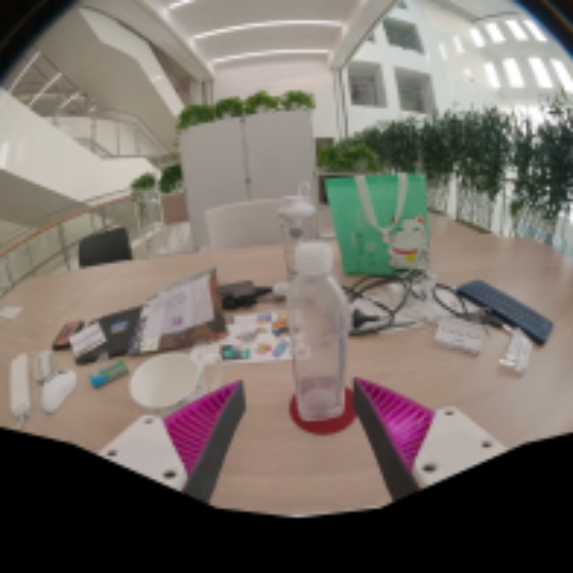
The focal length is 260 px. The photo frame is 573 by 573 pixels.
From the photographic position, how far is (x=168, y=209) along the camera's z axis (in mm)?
2884

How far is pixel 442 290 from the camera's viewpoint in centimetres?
52.7

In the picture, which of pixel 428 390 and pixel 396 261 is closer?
pixel 428 390

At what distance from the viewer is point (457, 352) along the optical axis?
0.35m

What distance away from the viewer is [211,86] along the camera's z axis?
5.47 metres

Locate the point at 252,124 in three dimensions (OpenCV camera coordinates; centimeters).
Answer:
(-39.5, -178.9, 239.6)

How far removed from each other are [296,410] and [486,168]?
9.728ft

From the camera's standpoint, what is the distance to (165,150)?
5.19 m

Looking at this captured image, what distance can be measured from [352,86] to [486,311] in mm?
7104

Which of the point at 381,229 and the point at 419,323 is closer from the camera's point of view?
the point at 419,323

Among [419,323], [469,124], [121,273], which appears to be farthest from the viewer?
[469,124]

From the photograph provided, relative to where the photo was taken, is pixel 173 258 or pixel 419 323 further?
pixel 173 258

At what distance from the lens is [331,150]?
2609 mm

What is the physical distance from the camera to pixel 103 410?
283 millimetres

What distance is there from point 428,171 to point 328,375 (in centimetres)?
373.6

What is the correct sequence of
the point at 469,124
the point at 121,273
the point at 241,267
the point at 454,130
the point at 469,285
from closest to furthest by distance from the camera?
the point at 469,285, the point at 241,267, the point at 121,273, the point at 469,124, the point at 454,130

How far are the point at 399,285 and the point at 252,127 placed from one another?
2.65 meters

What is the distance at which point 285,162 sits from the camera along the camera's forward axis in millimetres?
2603

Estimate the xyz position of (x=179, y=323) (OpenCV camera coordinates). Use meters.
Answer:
(-0.217, 0.074, 0.484)

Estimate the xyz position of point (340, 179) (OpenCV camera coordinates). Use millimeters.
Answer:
(128, -257, 568)

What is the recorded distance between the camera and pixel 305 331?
222 millimetres

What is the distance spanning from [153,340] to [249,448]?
0.997 feet

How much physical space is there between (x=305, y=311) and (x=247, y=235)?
2.833 ft
